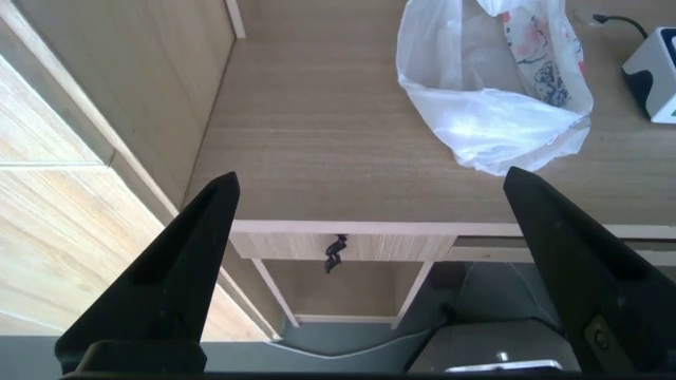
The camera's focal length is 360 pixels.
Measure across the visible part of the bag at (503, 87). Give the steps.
Actual size: about 20.6 cm
Edges: (402, 87), (586, 87)
Size in the image = 586 - 402 = 184 px
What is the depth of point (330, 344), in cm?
100.1
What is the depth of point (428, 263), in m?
0.57
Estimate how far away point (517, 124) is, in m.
0.37
